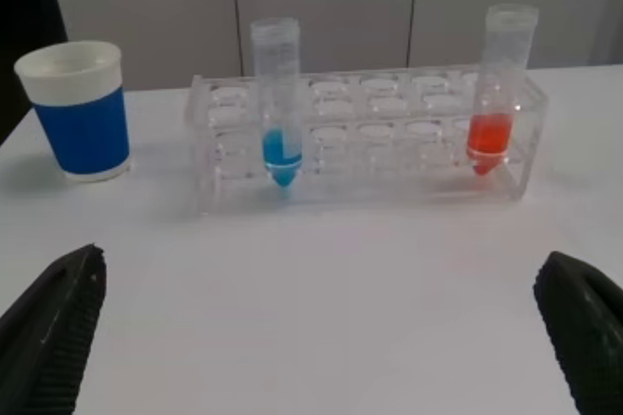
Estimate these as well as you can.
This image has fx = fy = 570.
What is the length of the blue-sleeved paper cup at its widest or tallest, whichever is longer? Give it in centimetres. Answer: 10.6 centimetres
How wide must the gripper open to fit around the blue-sleeved paper cup? Give it in centimetres. Answer: 6.3 centimetres
Say the depth of the blue-sleeved paper cup. Give it in centimetres. Answer: 44.0 centimetres
Tell me how far into the scene the blue pigment sits, measured from the camera. Give it in centimetres. Answer: 39.7 centimetres
